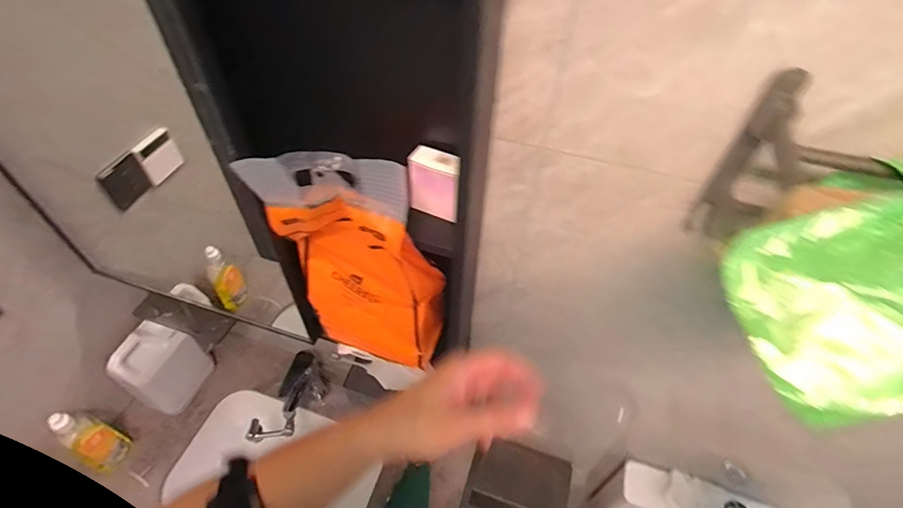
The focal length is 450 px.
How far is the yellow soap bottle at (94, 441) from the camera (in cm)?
90.0
